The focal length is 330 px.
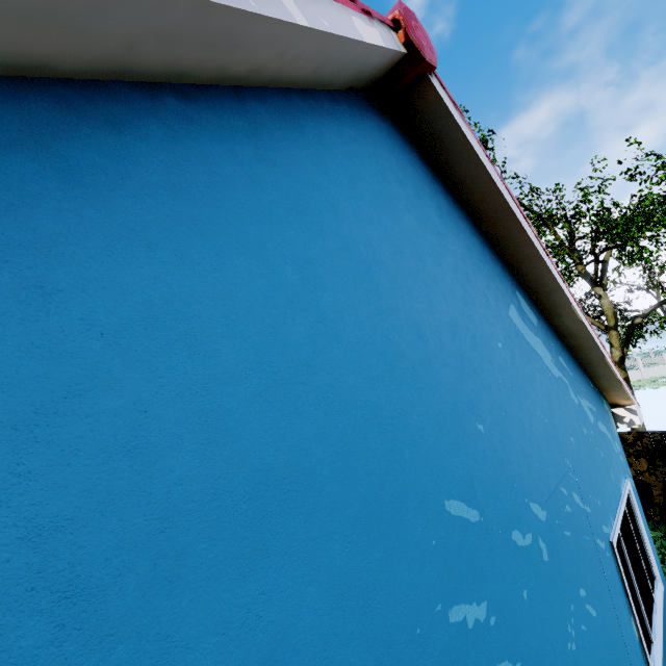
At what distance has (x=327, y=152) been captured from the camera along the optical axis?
5.47 ft

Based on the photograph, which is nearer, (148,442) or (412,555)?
(148,442)

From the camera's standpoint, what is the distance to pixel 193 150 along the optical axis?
3.68 ft

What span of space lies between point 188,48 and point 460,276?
6.65 ft

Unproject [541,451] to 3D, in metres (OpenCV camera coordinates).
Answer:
(1.68, 0.95, 2.69)

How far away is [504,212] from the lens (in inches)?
113

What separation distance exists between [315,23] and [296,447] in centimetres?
161

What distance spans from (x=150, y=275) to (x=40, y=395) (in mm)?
383

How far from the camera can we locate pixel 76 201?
0.84 metres

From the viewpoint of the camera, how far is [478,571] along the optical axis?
5.41ft

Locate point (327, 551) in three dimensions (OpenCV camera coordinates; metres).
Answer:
(-0.02, 0.71, 1.09)

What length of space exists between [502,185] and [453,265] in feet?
3.26

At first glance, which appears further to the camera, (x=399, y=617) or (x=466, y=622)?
(x=466, y=622)

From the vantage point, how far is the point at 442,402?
1823 mm

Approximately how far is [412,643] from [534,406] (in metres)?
2.20

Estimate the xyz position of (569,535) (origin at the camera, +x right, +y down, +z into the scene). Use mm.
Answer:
(1881, 1609, 2646)

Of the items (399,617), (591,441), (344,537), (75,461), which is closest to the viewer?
(75,461)

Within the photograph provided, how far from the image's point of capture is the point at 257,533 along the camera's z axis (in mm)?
946

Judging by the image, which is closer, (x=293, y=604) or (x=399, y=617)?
(x=293, y=604)

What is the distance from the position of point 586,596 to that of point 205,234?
364cm

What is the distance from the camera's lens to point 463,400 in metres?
1.99

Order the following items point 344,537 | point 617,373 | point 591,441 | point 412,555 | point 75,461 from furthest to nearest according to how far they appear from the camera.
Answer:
point 617,373
point 591,441
point 412,555
point 344,537
point 75,461

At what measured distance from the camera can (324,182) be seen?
1.58 m
